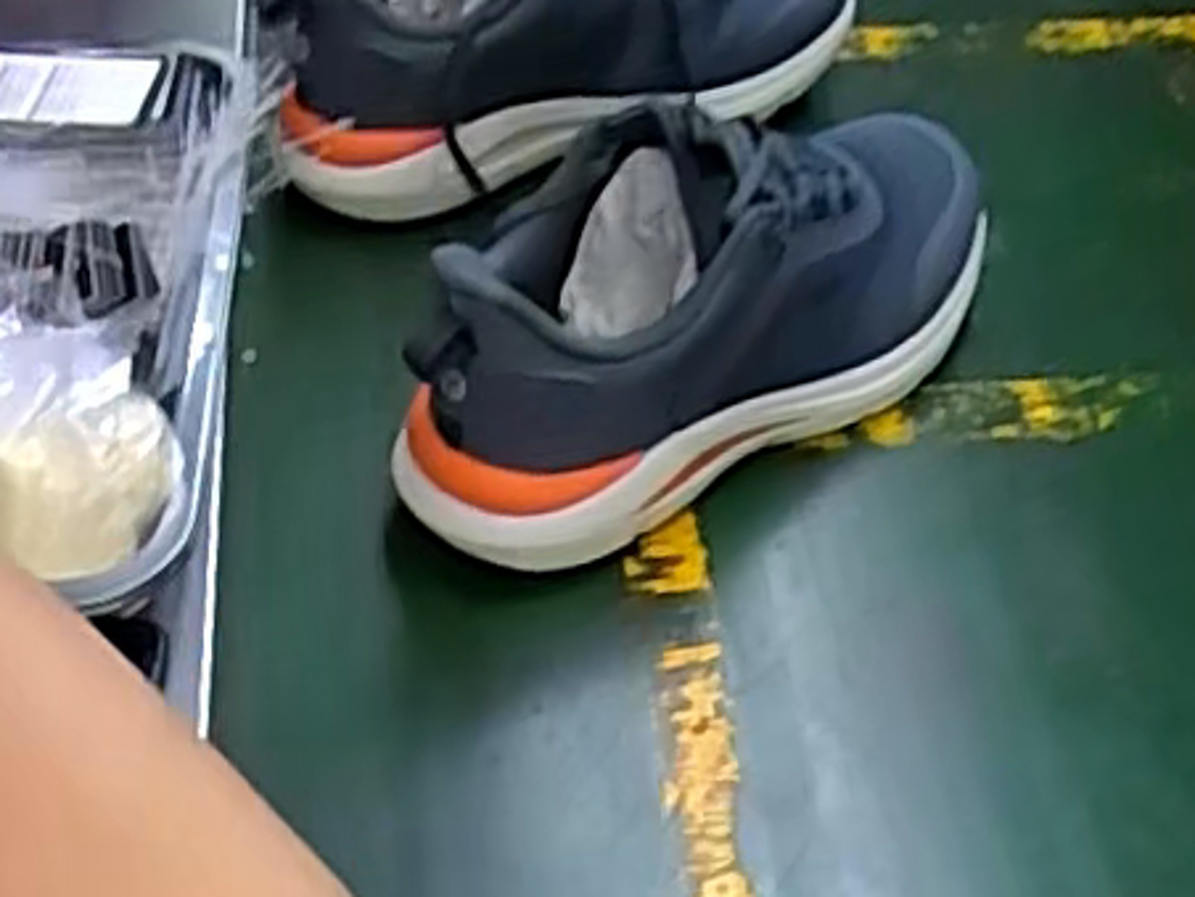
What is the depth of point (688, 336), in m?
0.621
